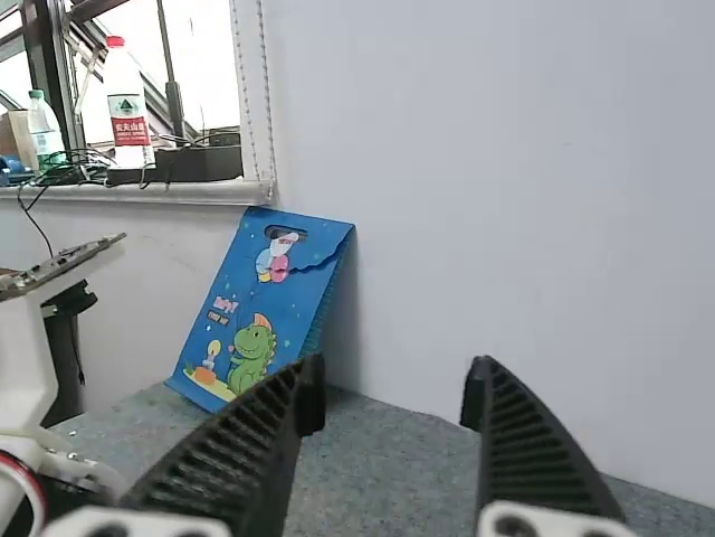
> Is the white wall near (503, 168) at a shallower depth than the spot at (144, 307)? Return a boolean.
True
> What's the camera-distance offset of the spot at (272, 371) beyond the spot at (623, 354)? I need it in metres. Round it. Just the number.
0.13
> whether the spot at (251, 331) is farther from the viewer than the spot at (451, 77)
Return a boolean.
True
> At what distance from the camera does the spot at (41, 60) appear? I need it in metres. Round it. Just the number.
1.17
